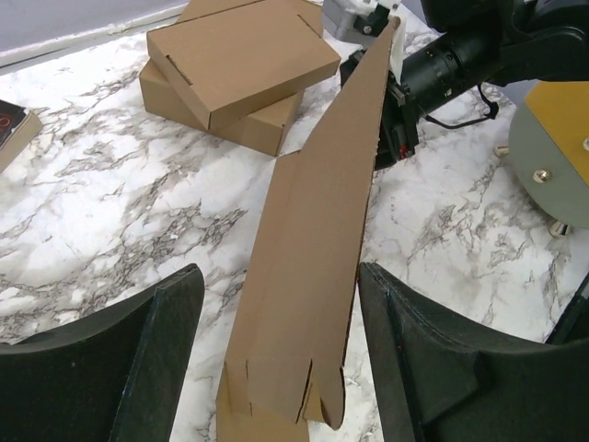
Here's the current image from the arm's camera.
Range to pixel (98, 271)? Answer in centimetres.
Looks like 37.7 cm.

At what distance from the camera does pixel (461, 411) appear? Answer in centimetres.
Depth: 6.1 cm.

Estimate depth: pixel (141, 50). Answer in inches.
Roughly 20.3 in from the viewpoint.

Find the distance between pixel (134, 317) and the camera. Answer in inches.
That's 3.5 in.

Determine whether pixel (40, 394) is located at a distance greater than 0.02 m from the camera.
yes

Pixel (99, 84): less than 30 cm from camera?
no

